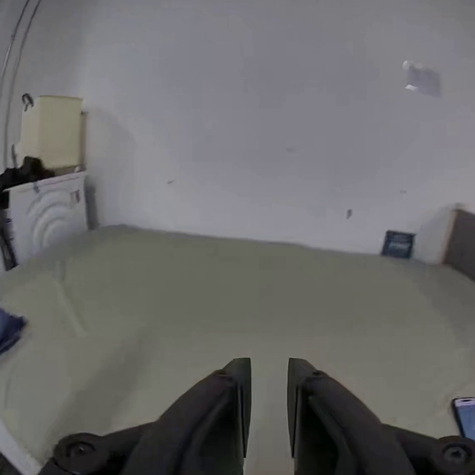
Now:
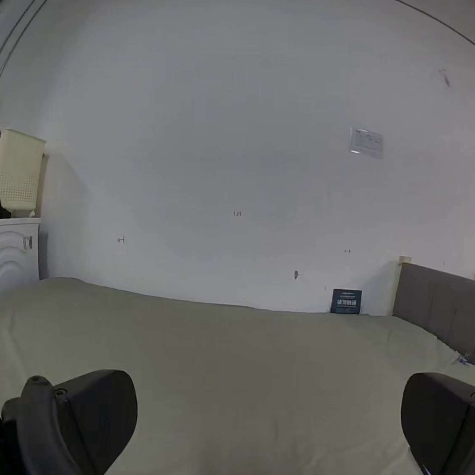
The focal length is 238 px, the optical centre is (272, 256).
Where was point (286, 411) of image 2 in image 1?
[336, 349]
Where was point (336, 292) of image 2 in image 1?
[388, 233]
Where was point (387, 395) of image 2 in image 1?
[434, 344]
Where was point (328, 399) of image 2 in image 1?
[377, 341]
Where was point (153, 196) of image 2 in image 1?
[200, 137]
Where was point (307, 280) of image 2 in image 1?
[359, 220]
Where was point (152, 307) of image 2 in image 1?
[204, 246]
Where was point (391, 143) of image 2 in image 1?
[447, 83]
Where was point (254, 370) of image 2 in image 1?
[306, 307]
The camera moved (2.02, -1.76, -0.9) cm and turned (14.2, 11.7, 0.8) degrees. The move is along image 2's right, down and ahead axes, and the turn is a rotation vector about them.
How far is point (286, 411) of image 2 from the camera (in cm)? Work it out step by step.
Same point in image 1: (336, 349)
Lens distortion: too large to triangulate
Estimated depth ≈ 46.6 cm
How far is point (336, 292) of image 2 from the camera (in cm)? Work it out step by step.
Same point in image 1: (388, 233)
Lens distortion: too large to triangulate
Estimated depth ≈ 129.0 cm
